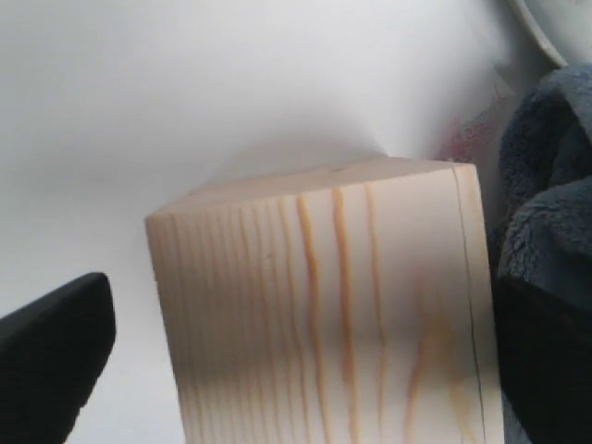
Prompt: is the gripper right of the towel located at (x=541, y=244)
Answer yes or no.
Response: No

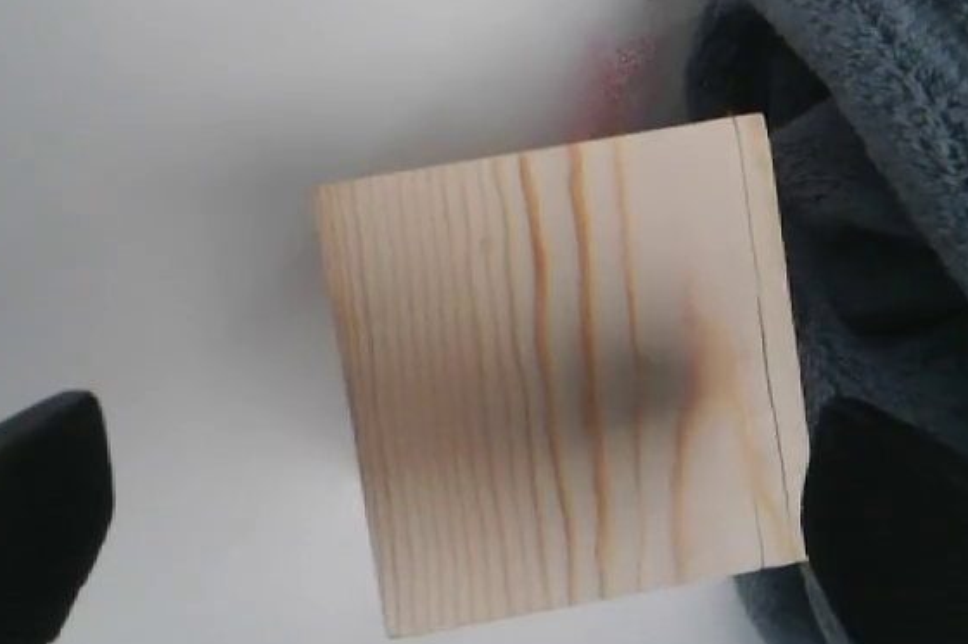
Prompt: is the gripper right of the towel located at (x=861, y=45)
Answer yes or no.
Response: No

